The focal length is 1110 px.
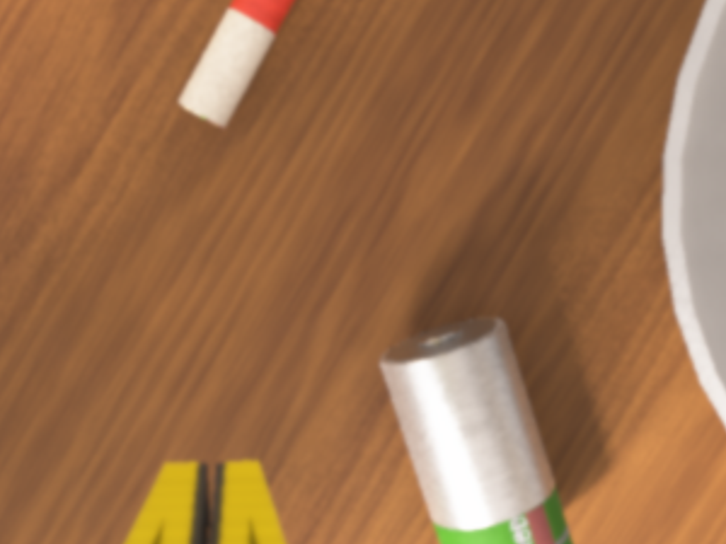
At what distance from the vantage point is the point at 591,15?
23.0cm

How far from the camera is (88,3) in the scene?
0.223 metres

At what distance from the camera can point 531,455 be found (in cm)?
21.8

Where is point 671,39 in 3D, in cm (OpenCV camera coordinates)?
(6.3, -4.8, 23.2)

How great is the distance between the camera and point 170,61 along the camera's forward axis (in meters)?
0.226

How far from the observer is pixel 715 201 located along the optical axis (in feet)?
0.721

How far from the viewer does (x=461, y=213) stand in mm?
234

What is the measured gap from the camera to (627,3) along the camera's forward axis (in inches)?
9.07

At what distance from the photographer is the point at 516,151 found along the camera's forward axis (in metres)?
0.233
